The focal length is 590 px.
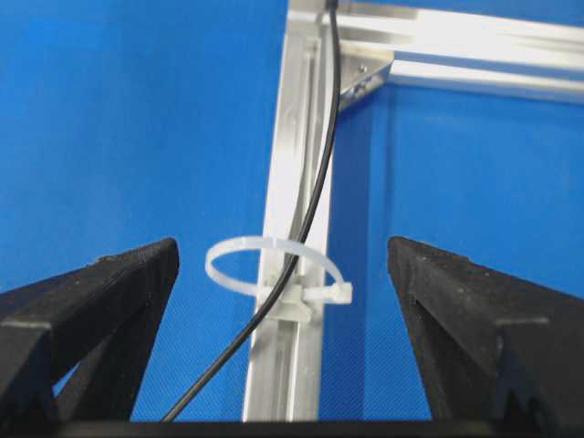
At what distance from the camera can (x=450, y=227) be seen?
0.964 ft

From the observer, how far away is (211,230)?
0.285 metres

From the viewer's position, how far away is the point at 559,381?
7.8cm

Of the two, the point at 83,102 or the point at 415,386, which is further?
the point at 83,102

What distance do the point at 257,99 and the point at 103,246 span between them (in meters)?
0.114

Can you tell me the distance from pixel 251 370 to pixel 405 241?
11.4cm

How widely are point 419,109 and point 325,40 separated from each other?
0.209 feet

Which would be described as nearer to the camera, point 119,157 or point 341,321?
point 341,321

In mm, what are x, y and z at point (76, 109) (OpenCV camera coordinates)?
(-111, -62, 310)

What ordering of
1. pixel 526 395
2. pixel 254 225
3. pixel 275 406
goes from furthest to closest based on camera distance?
pixel 254 225 → pixel 275 406 → pixel 526 395

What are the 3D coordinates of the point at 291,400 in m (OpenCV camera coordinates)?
(0.001, 0.067, 0.231)

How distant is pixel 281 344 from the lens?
0.790ft

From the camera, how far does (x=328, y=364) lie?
0.260 metres

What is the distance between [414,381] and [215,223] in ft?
0.385

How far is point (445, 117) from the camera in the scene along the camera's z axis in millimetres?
323

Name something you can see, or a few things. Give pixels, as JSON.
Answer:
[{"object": "wire", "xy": [314, 197]}]

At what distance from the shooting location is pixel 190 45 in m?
0.334

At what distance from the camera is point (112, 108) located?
0.312 metres
